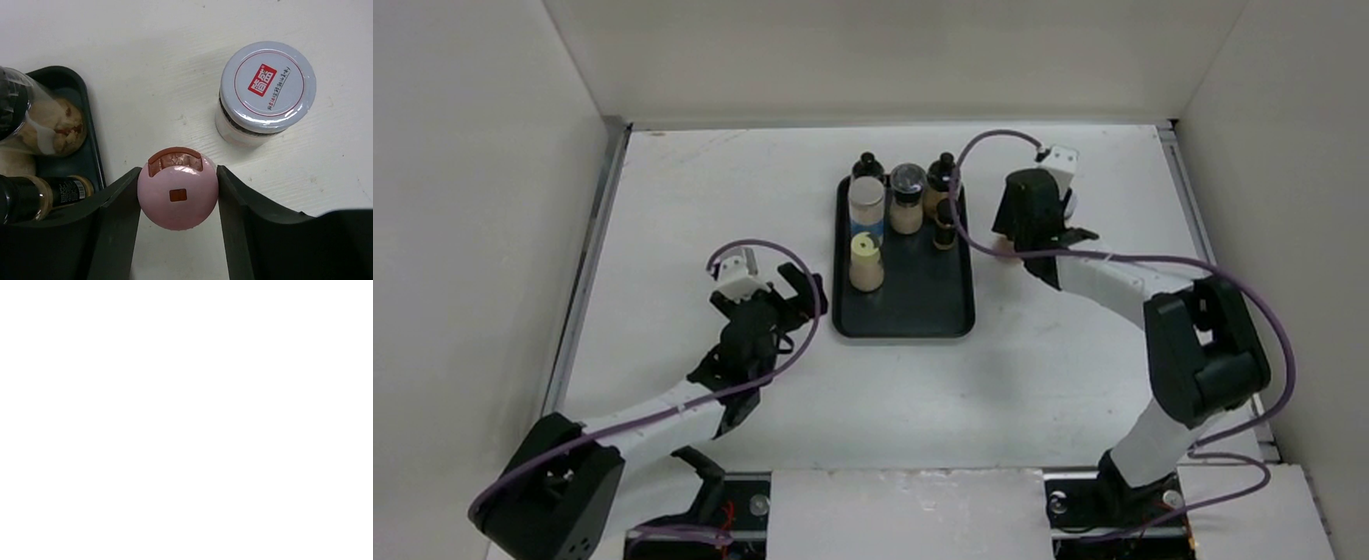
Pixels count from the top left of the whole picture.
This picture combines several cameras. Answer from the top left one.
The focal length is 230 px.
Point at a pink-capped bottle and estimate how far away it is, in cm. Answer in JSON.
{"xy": [177, 198], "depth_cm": 12.5}
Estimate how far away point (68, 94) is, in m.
0.26
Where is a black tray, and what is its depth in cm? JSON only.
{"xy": [94, 153], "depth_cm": 22.7}
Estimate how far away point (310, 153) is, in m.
0.23
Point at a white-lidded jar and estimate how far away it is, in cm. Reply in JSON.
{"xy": [268, 87], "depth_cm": 14.9}
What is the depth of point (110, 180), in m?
0.24
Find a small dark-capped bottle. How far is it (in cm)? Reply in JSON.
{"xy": [40, 196], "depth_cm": 16.6}
